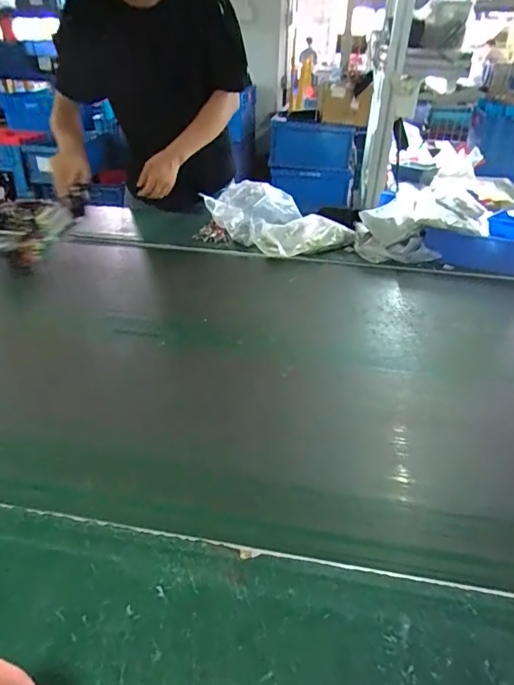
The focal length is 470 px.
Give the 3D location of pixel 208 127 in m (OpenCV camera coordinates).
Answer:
(-0.134, -0.594, 1.284)

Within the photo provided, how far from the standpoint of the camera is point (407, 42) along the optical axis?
120.2 cm

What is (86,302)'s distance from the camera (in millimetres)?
994

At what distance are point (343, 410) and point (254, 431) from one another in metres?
0.140

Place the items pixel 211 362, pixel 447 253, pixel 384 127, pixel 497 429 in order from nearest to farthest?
pixel 497 429 < pixel 211 362 < pixel 447 253 < pixel 384 127

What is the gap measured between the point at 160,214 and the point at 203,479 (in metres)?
1.059

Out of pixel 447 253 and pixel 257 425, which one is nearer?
pixel 257 425

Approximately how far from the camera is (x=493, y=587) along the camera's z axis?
483 millimetres

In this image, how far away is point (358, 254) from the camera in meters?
1.196

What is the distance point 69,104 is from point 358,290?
1.259 meters

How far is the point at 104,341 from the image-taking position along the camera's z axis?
0.918 metres

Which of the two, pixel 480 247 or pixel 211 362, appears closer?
pixel 211 362

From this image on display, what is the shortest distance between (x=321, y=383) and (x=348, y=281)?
1.375 feet

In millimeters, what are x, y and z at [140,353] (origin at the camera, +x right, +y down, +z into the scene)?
(-220, 21, 884)

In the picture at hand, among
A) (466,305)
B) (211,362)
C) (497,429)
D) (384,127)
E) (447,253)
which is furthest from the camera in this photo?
(384,127)

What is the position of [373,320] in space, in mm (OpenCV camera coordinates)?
(232, -43, 931)

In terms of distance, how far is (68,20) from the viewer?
1.482 m

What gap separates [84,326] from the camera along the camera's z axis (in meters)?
0.947

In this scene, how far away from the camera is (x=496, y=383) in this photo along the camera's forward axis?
2.658 feet

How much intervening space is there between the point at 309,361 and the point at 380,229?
23.09 inches

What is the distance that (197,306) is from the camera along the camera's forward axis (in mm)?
956

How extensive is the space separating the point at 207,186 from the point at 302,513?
120.4 cm

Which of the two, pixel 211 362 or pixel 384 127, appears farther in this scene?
pixel 384 127
